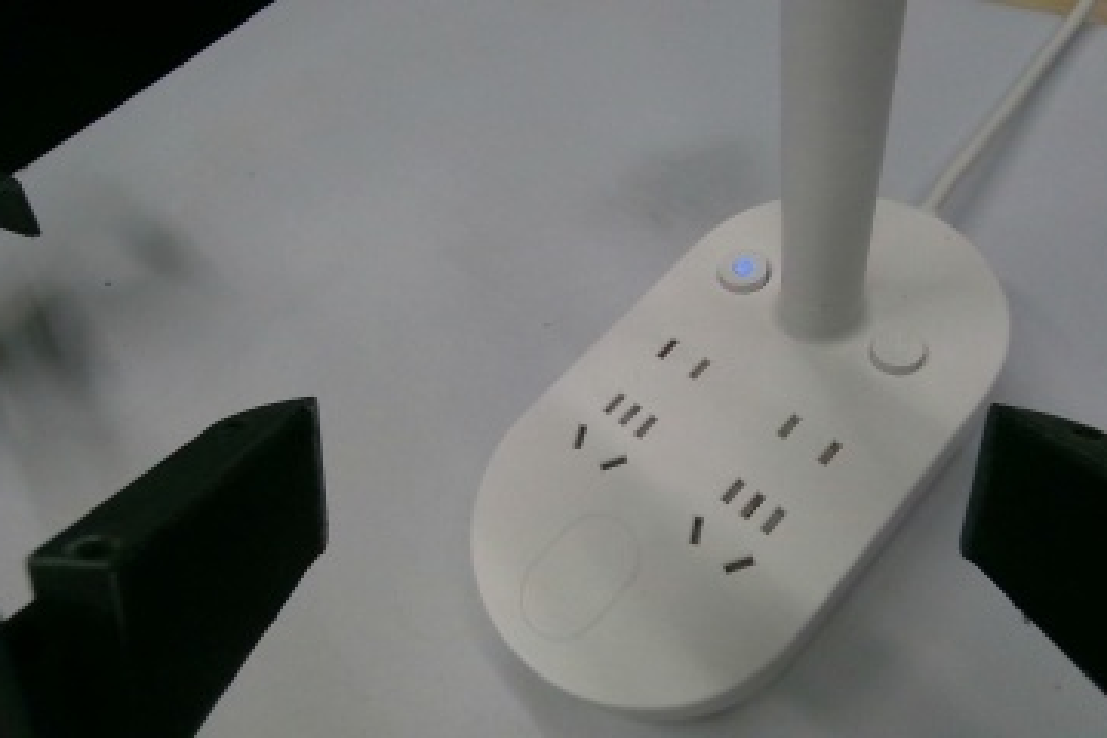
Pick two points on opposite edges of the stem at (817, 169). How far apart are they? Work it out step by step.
Physical size ≈ 2.1 cm
Opposite edges: (783, 169), (882, 170)
Apparent size = √((882 - 783)² + (170 - 169)²) = 99 px
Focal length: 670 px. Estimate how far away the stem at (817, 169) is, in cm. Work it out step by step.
Depth = focal length · physical size / apparent size = 670 · 2.1 / 99 = 14.2 cm
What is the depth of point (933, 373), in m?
0.179
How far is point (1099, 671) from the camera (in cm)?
7.4
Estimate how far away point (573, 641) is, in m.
0.166
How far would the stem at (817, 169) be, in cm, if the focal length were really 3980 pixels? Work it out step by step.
Depth = focal length · physical size / apparent size = 3980 · 2.1 / 99 = 84.4 cm
